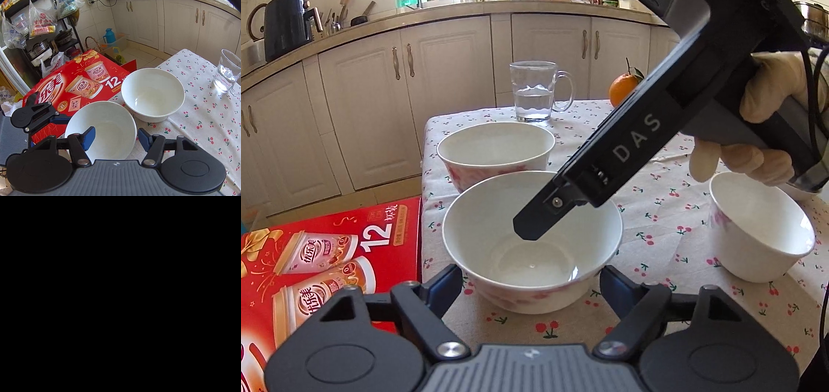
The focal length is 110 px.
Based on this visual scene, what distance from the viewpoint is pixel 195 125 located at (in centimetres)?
17.6

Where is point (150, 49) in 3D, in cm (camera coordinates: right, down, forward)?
(43.0, -68.5, 124.2)

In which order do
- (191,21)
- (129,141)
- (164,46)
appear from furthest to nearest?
1. (164,46)
2. (191,21)
3. (129,141)

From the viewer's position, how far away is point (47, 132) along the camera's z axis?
0.852 feet

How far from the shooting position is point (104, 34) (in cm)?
141.8

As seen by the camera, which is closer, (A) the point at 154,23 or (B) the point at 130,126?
(B) the point at 130,126

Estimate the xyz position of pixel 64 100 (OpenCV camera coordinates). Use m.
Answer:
(-0.159, -0.009, 0.321)

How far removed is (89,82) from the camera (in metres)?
0.344

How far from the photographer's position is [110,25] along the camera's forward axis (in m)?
1.375

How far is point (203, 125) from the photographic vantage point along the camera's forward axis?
0.171 m

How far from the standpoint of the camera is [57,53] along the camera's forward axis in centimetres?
90.4

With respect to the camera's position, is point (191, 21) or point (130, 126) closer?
point (130, 126)

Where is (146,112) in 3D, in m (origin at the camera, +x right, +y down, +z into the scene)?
(0.059, 0.017, 0.215)

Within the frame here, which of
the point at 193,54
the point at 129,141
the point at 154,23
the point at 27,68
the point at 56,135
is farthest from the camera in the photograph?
the point at 154,23

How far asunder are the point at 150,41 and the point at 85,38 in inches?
34.37

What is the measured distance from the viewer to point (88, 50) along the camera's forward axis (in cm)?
48.6

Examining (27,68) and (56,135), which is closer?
(56,135)

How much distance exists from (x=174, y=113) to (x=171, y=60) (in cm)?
19.2

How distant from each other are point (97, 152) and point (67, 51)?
137.4 cm

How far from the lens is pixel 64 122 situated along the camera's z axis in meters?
0.182

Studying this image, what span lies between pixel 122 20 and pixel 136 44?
411 mm

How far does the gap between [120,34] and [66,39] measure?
79.9 centimetres

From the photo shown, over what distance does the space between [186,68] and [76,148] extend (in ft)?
1.098
